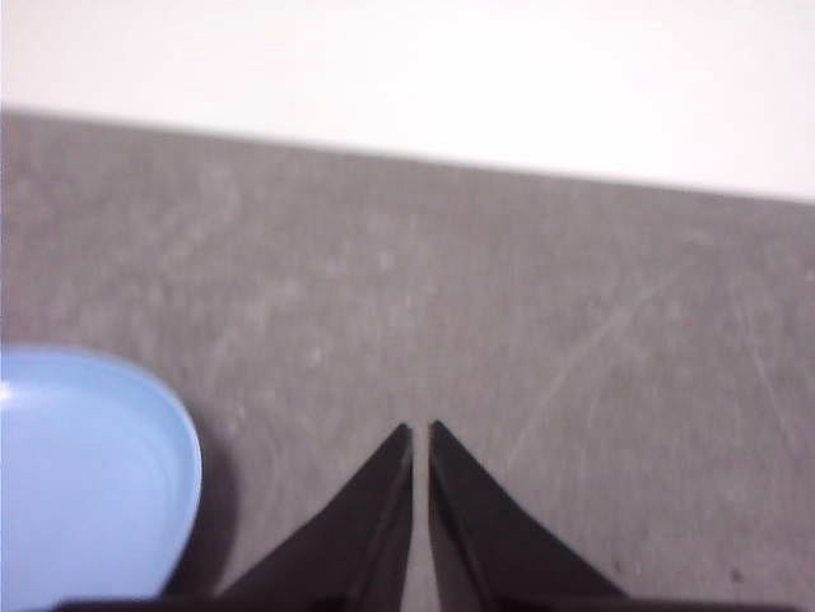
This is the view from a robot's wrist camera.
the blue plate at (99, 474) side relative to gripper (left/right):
left
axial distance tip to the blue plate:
10.9cm
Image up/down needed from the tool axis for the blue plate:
down
